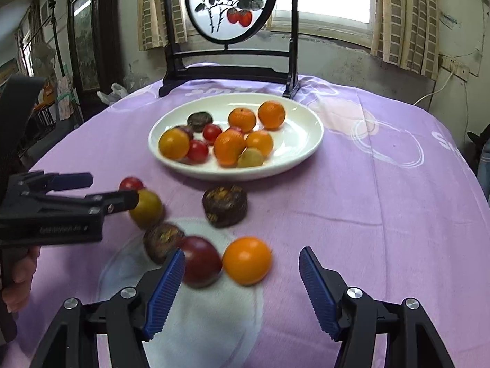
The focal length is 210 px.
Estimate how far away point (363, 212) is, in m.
0.212
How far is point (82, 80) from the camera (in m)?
1.223
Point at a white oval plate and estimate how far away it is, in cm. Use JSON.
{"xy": [298, 137], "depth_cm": 30.6}
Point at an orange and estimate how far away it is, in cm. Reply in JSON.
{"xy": [248, 257], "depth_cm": 15.2}
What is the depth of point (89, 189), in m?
0.257
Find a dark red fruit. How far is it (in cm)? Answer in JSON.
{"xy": [203, 262], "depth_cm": 15.0}
